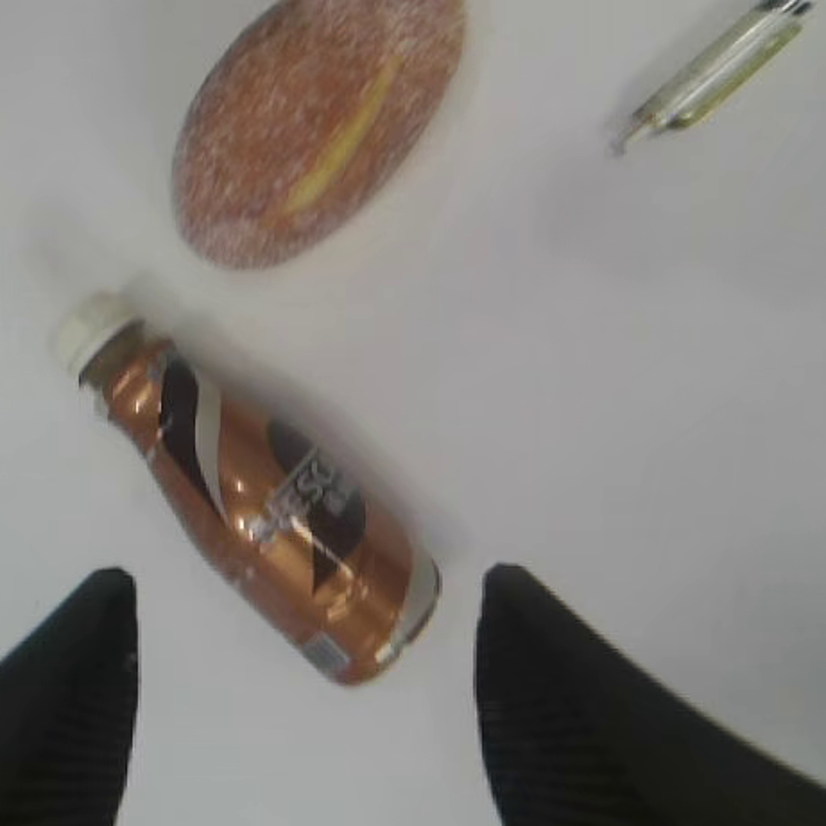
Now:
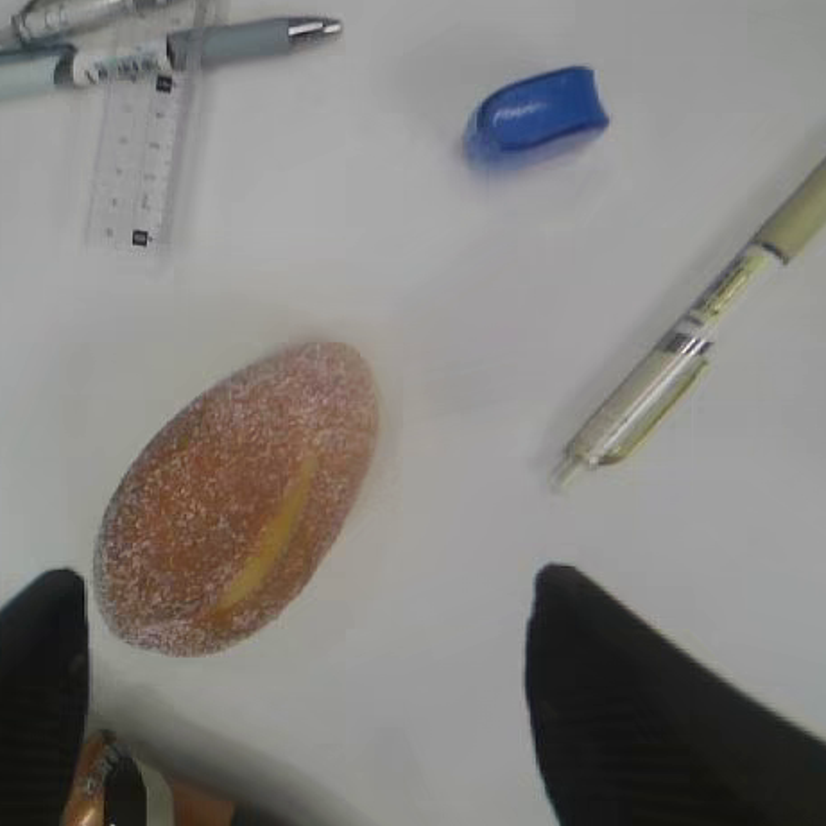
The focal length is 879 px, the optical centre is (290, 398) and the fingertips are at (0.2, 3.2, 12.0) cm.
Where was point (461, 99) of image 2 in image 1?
out of view
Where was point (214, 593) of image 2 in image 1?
[281, 192]
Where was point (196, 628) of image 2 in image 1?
[259, 229]
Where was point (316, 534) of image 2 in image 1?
[384, 141]
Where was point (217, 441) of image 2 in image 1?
[306, 30]
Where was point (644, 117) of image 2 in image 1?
out of view
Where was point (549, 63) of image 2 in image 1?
out of view
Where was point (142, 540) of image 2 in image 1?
[222, 126]
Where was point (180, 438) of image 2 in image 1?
[270, 25]
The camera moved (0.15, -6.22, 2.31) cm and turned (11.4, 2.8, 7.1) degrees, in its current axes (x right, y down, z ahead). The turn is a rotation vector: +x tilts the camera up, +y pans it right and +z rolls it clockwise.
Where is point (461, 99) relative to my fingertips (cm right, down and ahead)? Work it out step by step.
Same point in image 1: out of view, so can't triangulate
Estimated depth ≈ 28.3 cm
Right of the camera = (x - centre x) × depth / focal length = (461 - 290) × 28.3 / 879 = 5.5 cm
Down from the camera = (y - centre y) × depth / focal length = (99 - 398) × 28.3 / 879 = -9.6 cm
Offset = (right, down, depth) - fingertips = (5.5, -9.6, 28.3) - (0.2, 3.2, 12.0) = (5.3, -12.8, 16.3) cm
Between the fingers? no
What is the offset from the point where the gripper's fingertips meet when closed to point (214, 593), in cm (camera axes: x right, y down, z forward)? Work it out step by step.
Same point in image 1: (281, 192)
Lens distortion: small
Corrected for the turn = (281, 192) rotated by (-11.4, -2.8, -7.1) degrees = (225, 375)
Parallax in y = 375 - 593 = -218 px
Pixels from centre = 375 - 398 = -23 px
Depth = (focal length × move down - pixels from centre × move ahead) / parallax = (879 × (-6.22) - (-23) × 2.31) / (-218) = (-5467.38 - (-53.13)) / (-218) = -5414.25 / (-218) = 24.8 cm
Right of the camera = (x - centre x) × depth / focal length = (214 - 290) × 24.8 / 879 = -2.1 cm
Down from the camera = (y - centre y) × depth / focal length = (593 - 398) × 24.8 / 879 = 5.5 cm
Offset = (right, down, depth) - fingertips = (-2.1, 5.5, 24.8) - (0.2, 3.2, 12.0) = (-2.3, 2.3, 12.8) cm
Between the fingers? no
